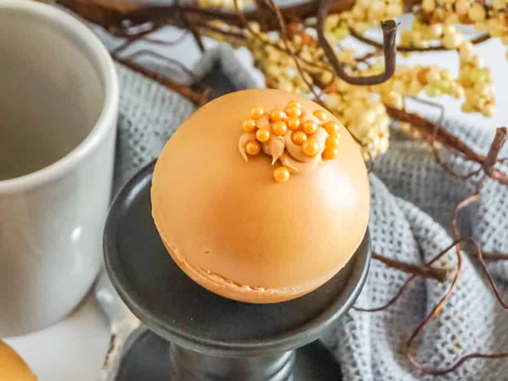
Q: Quick check: width of the orange hot chocolate bomb at (x=261, y=196)? (Unit: mm) Tell me briefly.
A: Looks like 59 millimeters.
Q: The dark metal pedestal stand at (x=221, y=366) from the orange hot chocolate bomb at (x=261, y=196), distance? (Unit: mm) Tell me briefly.
A: 92 millimeters or so.
